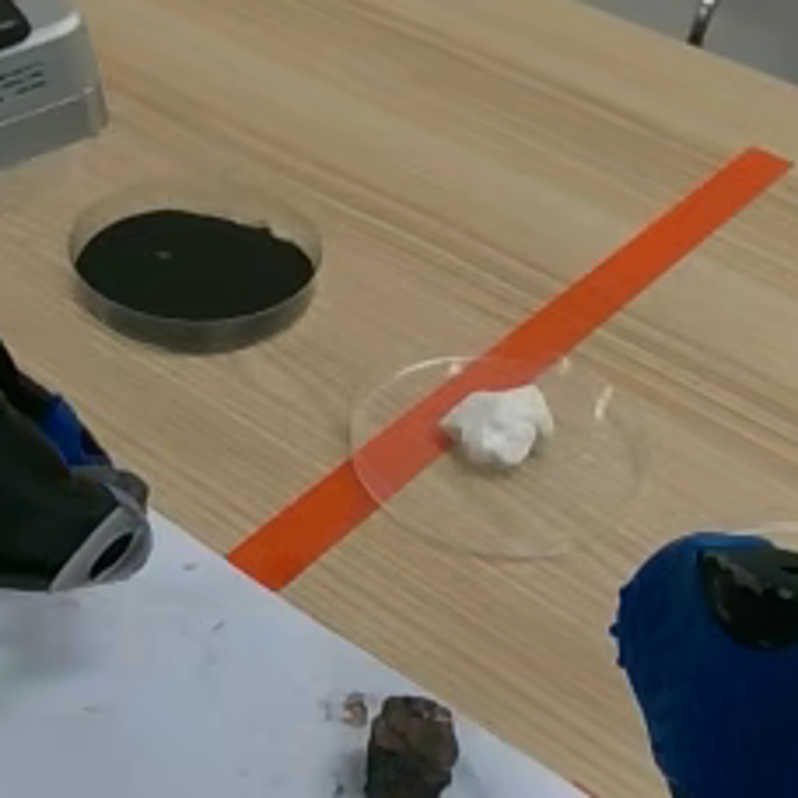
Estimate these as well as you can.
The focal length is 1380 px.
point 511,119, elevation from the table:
0.00 m.
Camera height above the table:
0.29 m.
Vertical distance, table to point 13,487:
0.08 m.
